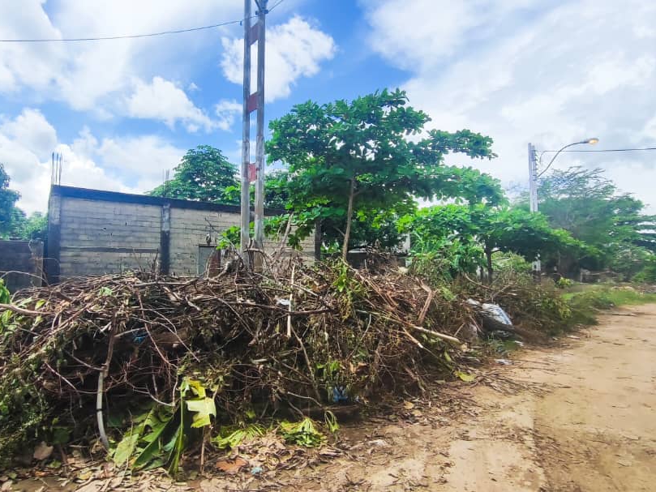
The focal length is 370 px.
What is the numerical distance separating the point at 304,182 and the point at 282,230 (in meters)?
2.31

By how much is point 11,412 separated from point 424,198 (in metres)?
6.85

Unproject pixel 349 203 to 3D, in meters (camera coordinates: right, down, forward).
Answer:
(0.39, -0.82, 7.24)

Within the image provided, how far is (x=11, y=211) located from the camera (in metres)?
15.0

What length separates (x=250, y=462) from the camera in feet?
8.69

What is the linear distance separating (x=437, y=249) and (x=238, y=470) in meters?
6.91

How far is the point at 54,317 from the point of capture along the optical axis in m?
2.89

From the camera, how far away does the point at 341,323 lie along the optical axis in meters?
3.85

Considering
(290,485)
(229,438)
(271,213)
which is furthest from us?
(271,213)

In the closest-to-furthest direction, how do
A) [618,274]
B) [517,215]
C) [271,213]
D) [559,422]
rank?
1. [559,422]
2. [517,215]
3. [271,213]
4. [618,274]

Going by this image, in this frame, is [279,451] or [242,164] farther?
[242,164]

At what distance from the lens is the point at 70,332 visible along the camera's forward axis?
2.83 meters

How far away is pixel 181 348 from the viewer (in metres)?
3.29

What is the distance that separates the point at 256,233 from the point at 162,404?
3.75m

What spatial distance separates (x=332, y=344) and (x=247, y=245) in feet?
8.93

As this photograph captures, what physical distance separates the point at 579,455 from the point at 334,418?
70.6 inches

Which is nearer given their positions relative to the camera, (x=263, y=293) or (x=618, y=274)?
(x=263, y=293)

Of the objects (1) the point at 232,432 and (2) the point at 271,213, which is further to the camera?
(2) the point at 271,213

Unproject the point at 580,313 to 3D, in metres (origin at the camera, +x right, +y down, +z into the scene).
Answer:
(5.77, 1.55, 9.23)

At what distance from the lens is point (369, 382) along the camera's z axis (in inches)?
143

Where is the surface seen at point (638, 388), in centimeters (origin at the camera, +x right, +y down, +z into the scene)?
(340, 157, 448)

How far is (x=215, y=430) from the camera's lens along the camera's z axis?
115 inches

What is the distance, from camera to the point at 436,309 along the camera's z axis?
17.1 ft
